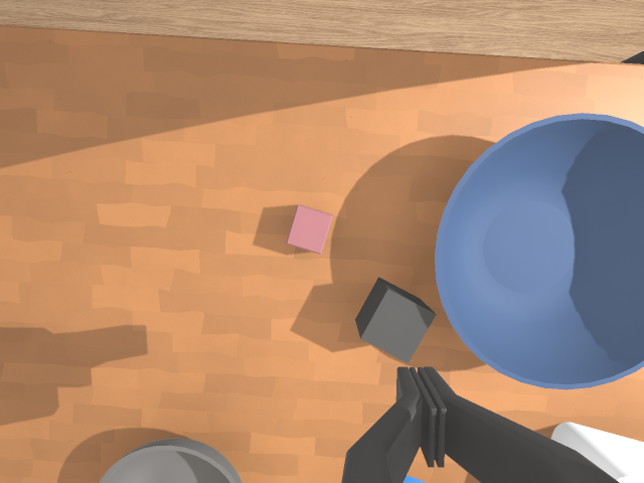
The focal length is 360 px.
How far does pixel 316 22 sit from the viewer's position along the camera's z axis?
111.9cm

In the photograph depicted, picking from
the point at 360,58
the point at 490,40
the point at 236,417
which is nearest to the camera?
the point at 360,58

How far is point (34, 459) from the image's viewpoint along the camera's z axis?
0.26m

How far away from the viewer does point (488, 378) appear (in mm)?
248

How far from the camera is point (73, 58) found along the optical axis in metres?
0.23

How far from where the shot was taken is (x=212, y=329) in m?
0.25

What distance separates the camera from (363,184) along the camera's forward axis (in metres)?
0.24

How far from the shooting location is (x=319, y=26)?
1120mm

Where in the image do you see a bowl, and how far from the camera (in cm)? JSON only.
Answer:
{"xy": [550, 253], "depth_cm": 23.6}

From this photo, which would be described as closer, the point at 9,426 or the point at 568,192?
the point at 568,192

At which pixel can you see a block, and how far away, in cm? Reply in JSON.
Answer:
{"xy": [393, 320], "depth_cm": 20.8}

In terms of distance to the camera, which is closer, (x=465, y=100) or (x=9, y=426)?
(x=465, y=100)

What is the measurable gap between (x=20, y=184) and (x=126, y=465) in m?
0.20

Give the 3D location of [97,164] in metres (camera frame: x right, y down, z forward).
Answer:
(-0.146, -0.050, 0.236)

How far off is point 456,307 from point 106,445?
25.6cm

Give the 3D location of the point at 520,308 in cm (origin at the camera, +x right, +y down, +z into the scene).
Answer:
(13.0, 4.4, 23.8)

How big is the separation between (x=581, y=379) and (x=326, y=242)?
16.5 cm

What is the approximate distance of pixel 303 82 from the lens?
23.0 cm

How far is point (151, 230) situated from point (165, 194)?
0.03m
